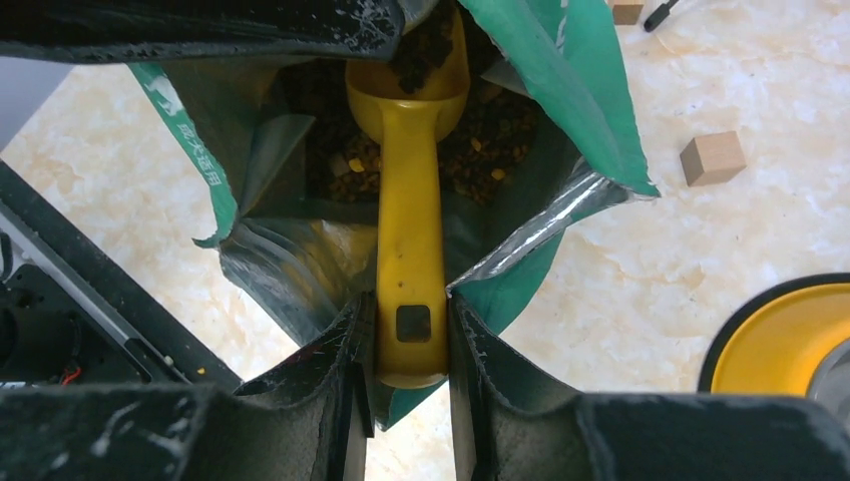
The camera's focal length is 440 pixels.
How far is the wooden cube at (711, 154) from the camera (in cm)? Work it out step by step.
Actual size ≈ 3.9 cm
Endpoints: (709, 135), (716, 184)
Apparent size = √((716 − 709)² + (184 − 135)²) = 49 px
Depth = focal length × actual size ÷ apparent size = 440 × 3.9 ÷ 49 = 35.0 cm
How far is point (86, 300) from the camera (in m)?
0.416
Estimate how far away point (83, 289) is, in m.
0.426
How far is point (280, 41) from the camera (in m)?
0.092
